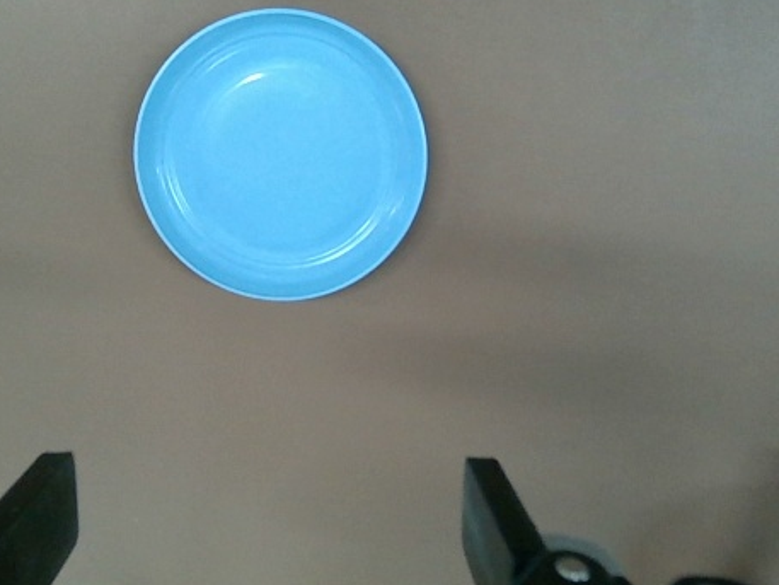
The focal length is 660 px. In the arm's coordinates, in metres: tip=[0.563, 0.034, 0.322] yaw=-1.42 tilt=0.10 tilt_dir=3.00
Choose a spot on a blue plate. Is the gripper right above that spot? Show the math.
Blue plate: at (278, 154)
Spot straight below the gripper: (312, 223)
Error right in the picture ≈ -0.023 m
Error up in the picture ≈ 0.050 m
Picture right, in the arm's axes = (cos(yaw), sin(yaw)) = (cos(-1.42), sin(-1.42)) = (0.150, -0.989)
Picture up, in the arm's axes = (-sin(yaw), cos(yaw)) = (0.989, 0.150)
Move = error right · picture right + error up · picture up = -0.023 · (0.150, -0.989) + 0.050 · (0.989, 0.150) = (0.046, 0.030) m
New position = tip + move = (0.563, 0.034) + (0.046, 0.030) = (0.609, 0.064) m
Distance to move = √(0.046² + 0.030²) = 0.055 m
Lined up (within 0.02 m)? 0.055 ≥ 0.02, so no
